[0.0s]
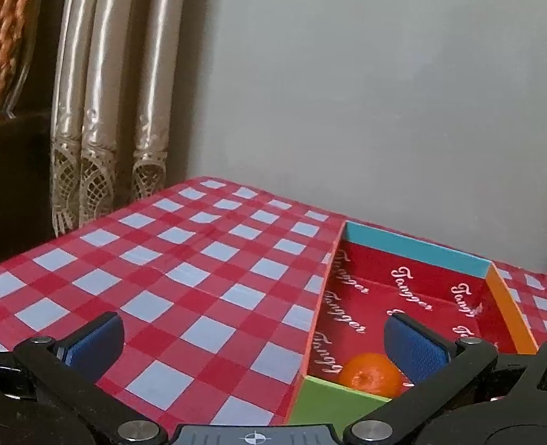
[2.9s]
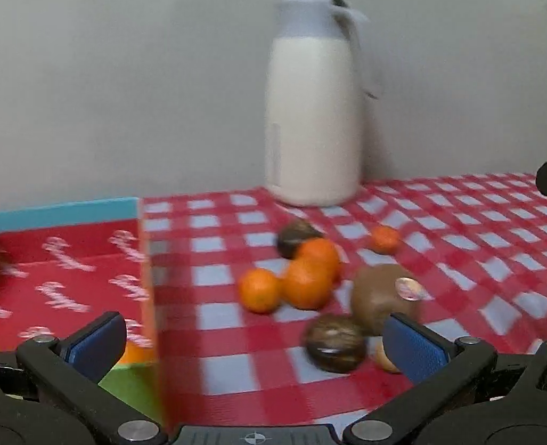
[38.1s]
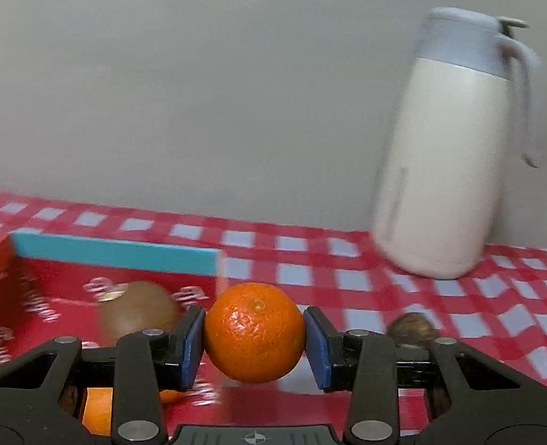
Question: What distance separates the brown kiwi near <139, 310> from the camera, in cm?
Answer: 22.3

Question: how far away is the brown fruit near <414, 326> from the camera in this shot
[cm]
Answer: 26.1

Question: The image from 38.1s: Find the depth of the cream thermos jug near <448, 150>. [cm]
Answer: 32.2

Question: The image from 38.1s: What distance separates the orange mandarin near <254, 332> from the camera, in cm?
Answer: 12.0

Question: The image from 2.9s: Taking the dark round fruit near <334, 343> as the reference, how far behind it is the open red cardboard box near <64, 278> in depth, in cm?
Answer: 9.0

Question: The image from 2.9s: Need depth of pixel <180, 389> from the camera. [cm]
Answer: 20.9

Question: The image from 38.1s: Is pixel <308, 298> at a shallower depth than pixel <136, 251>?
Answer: no

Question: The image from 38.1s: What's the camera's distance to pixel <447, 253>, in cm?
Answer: 35.7

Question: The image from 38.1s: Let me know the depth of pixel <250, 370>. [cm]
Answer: 12.0

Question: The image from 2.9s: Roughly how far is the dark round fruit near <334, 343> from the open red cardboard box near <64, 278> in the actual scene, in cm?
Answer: 23.6

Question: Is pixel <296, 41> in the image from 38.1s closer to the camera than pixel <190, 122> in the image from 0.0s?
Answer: yes

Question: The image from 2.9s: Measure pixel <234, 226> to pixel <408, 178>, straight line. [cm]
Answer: 35.0

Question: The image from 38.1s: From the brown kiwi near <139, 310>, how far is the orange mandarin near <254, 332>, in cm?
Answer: 12.8

